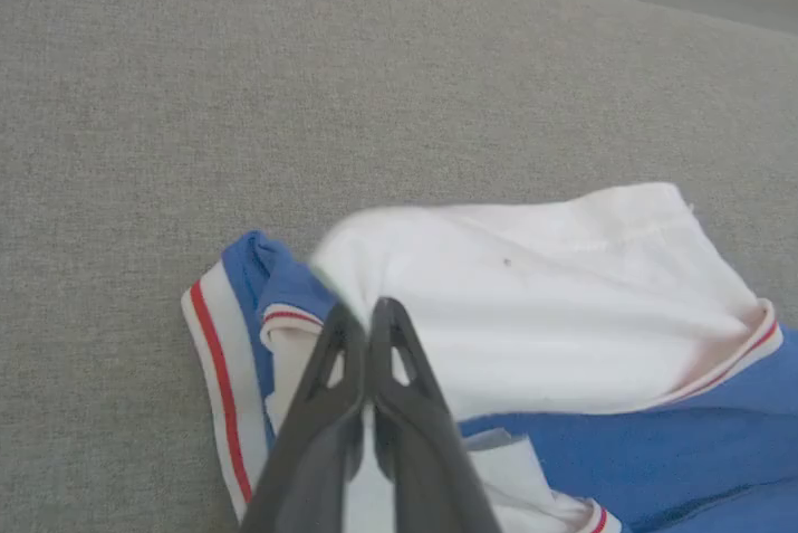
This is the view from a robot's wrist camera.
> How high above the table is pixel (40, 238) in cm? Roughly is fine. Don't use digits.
zero centimetres
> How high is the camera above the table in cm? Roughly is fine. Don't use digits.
twenty-three centimetres
